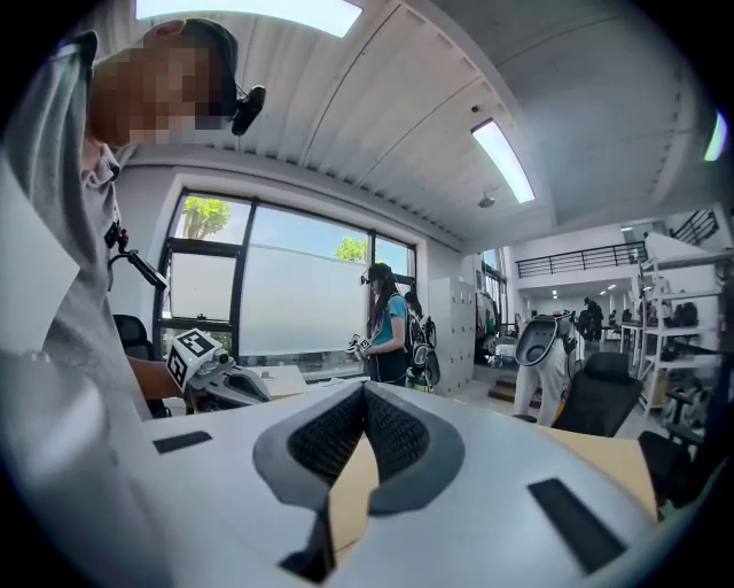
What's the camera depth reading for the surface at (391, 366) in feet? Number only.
3.9
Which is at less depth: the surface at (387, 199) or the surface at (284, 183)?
surface at (284, 183)
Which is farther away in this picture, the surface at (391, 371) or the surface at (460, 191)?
surface at (460, 191)
